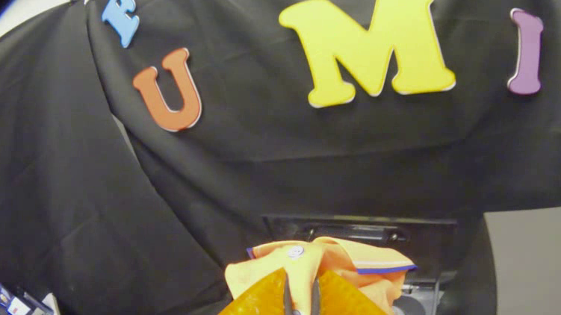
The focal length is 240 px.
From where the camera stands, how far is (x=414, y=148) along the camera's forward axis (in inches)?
21.81

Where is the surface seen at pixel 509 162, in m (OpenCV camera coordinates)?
(0.637, 0.001, 0.442)

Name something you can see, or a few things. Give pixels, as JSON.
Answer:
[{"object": "white panel", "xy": [555, 273]}, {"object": "orange garment", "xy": [336, 266]}]

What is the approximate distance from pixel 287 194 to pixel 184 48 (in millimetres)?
623

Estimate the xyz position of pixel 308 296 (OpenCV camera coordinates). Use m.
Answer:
(0.013, 0.082, 0.103)

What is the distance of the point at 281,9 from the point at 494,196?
0.83m

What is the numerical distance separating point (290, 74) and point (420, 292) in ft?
2.07

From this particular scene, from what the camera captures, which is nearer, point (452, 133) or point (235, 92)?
point (452, 133)

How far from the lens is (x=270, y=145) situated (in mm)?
709

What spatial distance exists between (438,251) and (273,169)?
0.54 metres

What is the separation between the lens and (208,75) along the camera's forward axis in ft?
2.07

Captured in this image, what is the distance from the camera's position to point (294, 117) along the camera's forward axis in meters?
0.63

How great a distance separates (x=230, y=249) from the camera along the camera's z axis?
3.404 ft

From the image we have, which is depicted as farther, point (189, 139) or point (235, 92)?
point (189, 139)

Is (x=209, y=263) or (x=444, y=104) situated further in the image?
(x=209, y=263)

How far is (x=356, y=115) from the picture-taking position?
0.57 meters

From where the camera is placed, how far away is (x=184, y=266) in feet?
2.95

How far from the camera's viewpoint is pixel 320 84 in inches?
21.53
